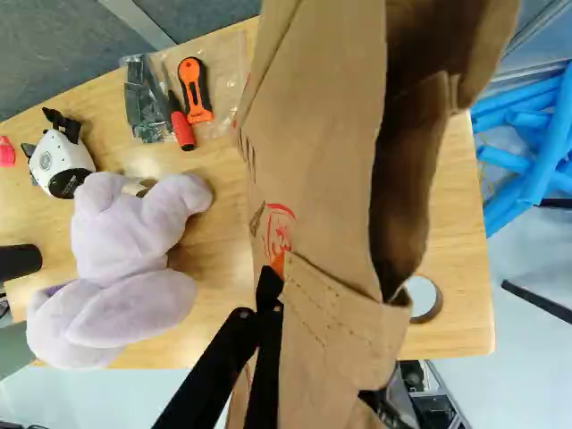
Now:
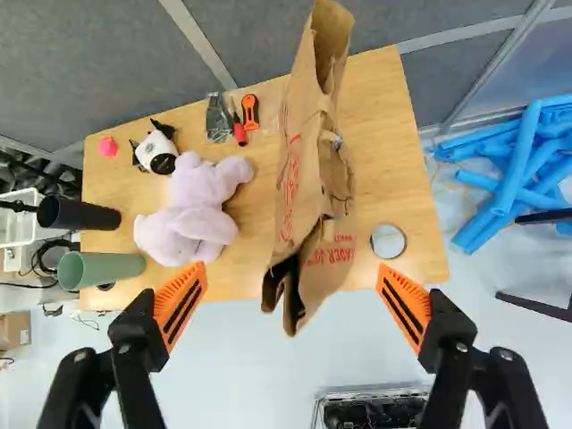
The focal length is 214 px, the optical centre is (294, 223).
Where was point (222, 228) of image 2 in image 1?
[165, 303]
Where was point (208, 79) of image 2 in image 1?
[119, 32]
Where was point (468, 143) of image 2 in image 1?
[496, 109]
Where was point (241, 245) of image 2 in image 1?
[209, 298]
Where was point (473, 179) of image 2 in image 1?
[499, 158]
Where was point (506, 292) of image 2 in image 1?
[512, 282]
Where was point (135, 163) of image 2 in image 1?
[34, 181]
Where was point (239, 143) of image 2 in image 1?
[183, 147]
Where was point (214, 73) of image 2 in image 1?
[126, 22]
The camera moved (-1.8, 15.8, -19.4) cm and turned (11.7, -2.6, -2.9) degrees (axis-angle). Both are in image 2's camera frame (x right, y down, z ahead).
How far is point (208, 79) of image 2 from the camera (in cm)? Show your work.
Same point in image 1: (119, 32)
Lens distortion: too large to triangulate
Depth ≈ 62.6 cm
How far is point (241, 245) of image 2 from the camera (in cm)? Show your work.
Same point in image 1: (209, 298)
Lens distortion: small
Corrected for the turn = (209, 298) rotated by (-11.7, 2.6, 2.9) degrees = (207, 345)
Parallax in y = 345 − 245 = 100 px
Pixels from centre = 345 − 223 = 122 px
Depth = (focal length × move down − pixels from centre × move ahead) / parallax = (214 × 15.8 − 122 × (-19.4)) / 100 = (3381.2 − (-2366.8)) / 100 = 5748 / 100 = 57.5 cm
